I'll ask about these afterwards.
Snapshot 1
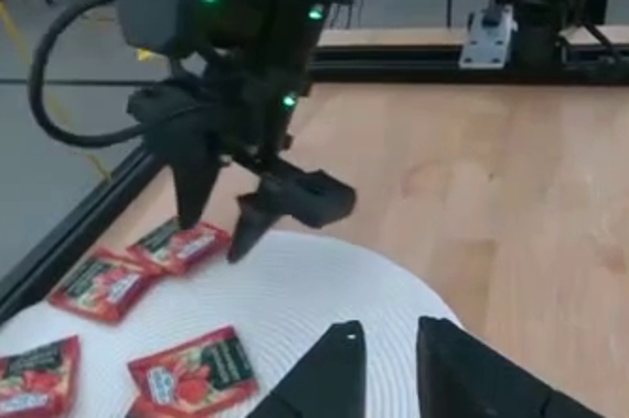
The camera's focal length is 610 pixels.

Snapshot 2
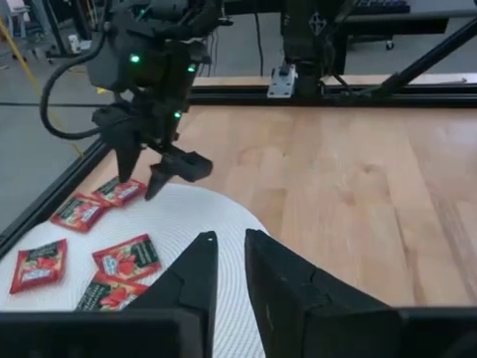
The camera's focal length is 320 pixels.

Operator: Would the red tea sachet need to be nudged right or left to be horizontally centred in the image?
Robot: right
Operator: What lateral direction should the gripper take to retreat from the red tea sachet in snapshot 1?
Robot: right
